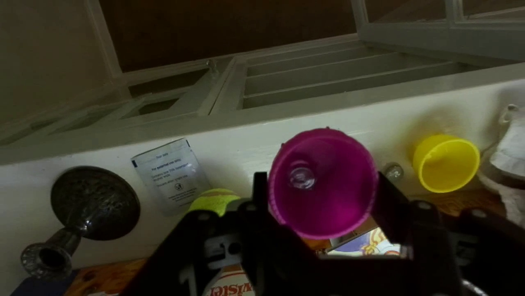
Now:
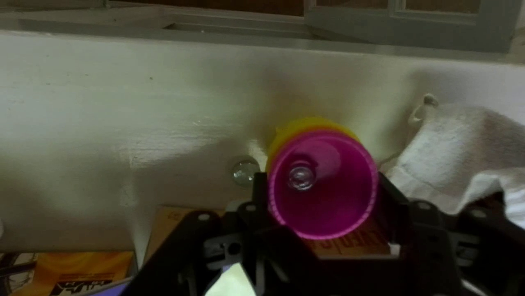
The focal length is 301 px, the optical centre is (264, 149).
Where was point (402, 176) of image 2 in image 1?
[502, 157]
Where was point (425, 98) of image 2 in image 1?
[508, 107]
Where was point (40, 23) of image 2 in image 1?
[281, 114]
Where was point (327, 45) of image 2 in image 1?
[435, 89]
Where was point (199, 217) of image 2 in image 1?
on the gripper
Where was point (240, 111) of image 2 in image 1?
[390, 137]
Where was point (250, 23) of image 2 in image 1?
[311, 52]
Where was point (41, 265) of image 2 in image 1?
hidden
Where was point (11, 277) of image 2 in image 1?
hidden
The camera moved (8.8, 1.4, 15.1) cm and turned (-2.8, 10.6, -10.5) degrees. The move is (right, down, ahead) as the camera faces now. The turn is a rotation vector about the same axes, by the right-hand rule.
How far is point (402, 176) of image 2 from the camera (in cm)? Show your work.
In image 1: (502, 157)
Lens distortion: small
With the camera's turn undone = (502, 157) rotated by (2.8, -10.6, 10.5) degrees = (419, 176)
Disparity in x = 419 - 402 = 17 px
Pixels from centre = 419 - 264 = 155 px
Depth = (focal length * move right - pixels from centre * move ahead) / disparity = (301 * 8.8 - 155 * 15.1) / 17 = (2648.8 - 2340.5) / 17 = 308.3 / 17 = 18.1 cm
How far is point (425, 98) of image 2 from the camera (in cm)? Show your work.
In image 1: (508, 107)
Lens distortion: small
With the camera's turn undone = (508, 107) rotated by (2.8, -10.6, 10.5) degrees = (432, 133)
Disparity in y = 133 - 98 = 35 px
Pixels from centre = 133 - 149 = -16 px
Depth = (focal length * move down - pixels from centre * move ahead) / disparity = (301 * 1.4 - (-16) * 15.1) / 35 = (421.4 - (-241.6)) / 35 = 663 / 35 = 18.9 cm
